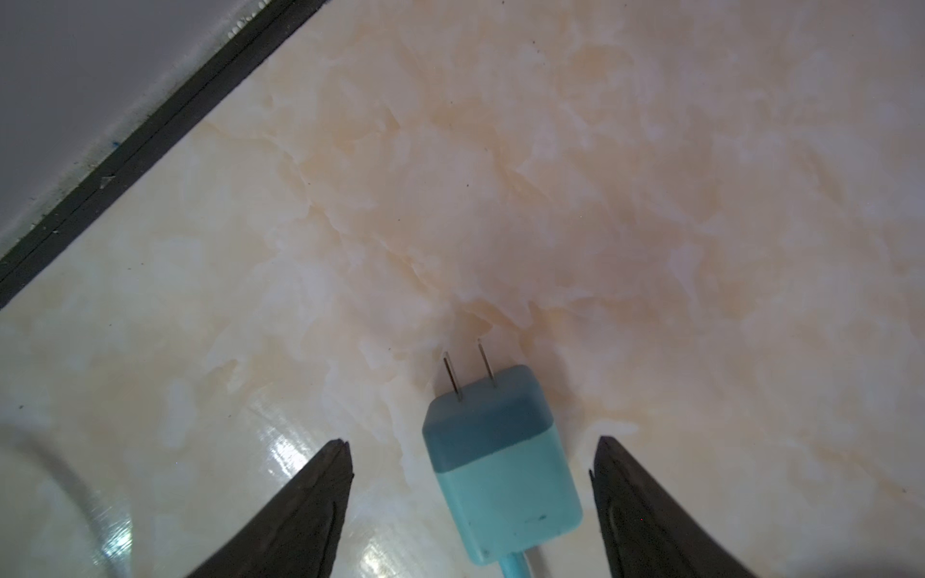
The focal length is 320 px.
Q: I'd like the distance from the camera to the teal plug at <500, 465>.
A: 10.6 centimeters
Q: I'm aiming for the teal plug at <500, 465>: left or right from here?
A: Right
